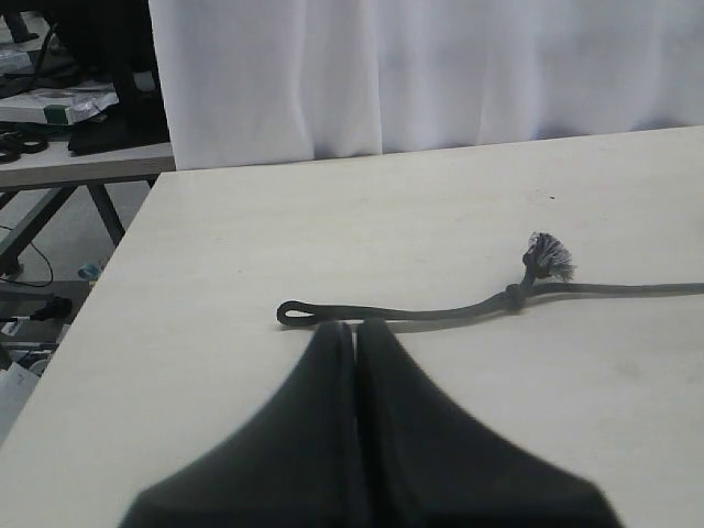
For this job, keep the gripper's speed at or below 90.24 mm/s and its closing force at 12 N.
Q1. For this image, determine the depth of the white curtain at (x=441, y=66).
A1. 64.9cm.

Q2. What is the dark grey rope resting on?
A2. The rope is resting on a pale tabletop.

Q3. Measure the white curtain at (x=441, y=66) to the cluttered side table at (x=66, y=154), straight line.
A3. 53.6cm.

Q4. What depth would a depth sensor at the camera report for the cluttered side table at (x=66, y=154)?
A4. 77.8cm.

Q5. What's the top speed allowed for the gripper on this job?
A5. 90.24 mm/s

Q6. Which one is closer to the lens, the surface at (x=230, y=89) or the surface at (x=117, y=180), in this image?
A6. The surface at (x=230, y=89).

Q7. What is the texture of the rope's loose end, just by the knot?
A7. Frayed and tufted

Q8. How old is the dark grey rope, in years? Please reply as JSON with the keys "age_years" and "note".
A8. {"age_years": null, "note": "The rope's age can't be told from the photo."}

